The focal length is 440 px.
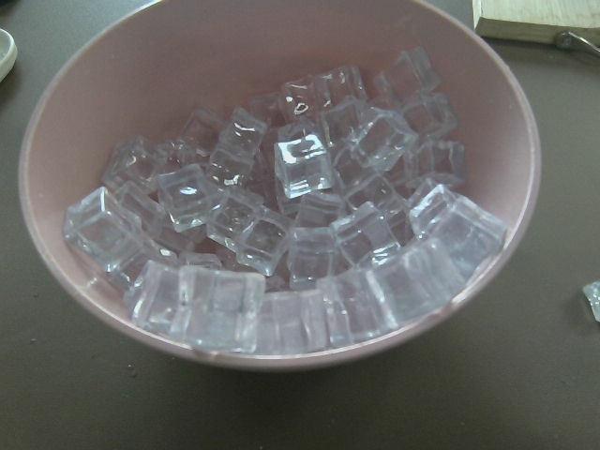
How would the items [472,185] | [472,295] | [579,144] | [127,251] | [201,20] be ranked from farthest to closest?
[579,144], [201,20], [472,185], [127,251], [472,295]

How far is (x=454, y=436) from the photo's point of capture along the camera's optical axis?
204mm

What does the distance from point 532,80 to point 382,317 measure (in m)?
0.268

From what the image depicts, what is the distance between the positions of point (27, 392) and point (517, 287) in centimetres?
26.2

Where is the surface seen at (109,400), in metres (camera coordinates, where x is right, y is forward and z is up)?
(-0.094, 0.213, -0.085)

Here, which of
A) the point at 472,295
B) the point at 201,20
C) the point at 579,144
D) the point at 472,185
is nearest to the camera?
the point at 472,295

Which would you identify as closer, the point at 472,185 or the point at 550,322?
the point at 472,185

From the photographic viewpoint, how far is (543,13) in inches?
13.25

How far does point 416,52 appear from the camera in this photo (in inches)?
8.78

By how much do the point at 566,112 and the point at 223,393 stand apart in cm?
29.4

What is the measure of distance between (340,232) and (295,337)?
0.207 ft

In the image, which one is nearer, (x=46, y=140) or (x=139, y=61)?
(x=46, y=140)

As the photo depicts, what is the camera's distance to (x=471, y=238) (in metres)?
0.154

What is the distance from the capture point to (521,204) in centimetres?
16.2

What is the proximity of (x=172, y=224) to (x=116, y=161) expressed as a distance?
0.042m

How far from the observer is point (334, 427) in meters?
0.206

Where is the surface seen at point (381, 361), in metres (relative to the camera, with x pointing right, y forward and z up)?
(0.041, 0.222, -0.068)

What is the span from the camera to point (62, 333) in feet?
0.758

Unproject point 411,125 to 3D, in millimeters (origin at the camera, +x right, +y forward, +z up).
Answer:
(56, 219, 51)

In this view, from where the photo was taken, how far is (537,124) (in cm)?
30.3

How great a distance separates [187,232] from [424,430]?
0.150 metres

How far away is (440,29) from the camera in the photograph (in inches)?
8.25

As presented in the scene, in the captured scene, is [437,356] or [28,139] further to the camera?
[437,356]
